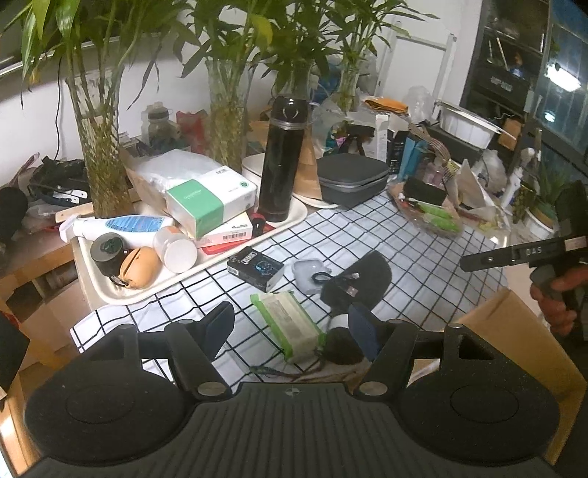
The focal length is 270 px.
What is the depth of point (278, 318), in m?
0.347
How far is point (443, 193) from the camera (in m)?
0.685
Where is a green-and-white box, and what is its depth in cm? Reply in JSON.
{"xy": [201, 204], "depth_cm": 40.2}
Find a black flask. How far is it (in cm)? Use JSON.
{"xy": [289, 118], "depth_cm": 41.9}
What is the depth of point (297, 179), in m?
0.594
